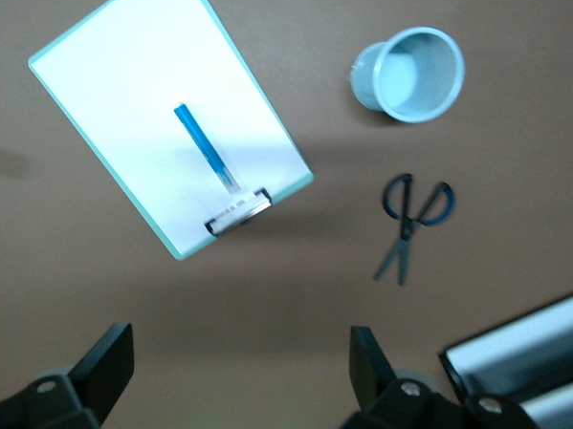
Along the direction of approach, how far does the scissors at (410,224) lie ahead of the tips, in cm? 34.4 cm
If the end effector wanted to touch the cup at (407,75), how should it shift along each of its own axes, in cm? Right: 18.3 cm; up: 17.8 cm; forward: 30.6 cm
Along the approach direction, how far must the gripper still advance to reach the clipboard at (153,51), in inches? 11.9 in
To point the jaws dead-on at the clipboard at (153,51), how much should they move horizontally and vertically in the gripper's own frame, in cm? Left: 12.4 cm; up: 20.6 cm
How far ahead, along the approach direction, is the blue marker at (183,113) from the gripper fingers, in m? 0.302 m
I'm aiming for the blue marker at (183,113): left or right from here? Left
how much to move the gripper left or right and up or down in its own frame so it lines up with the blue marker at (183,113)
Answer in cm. Left: 9.0 cm; up: 13.3 cm
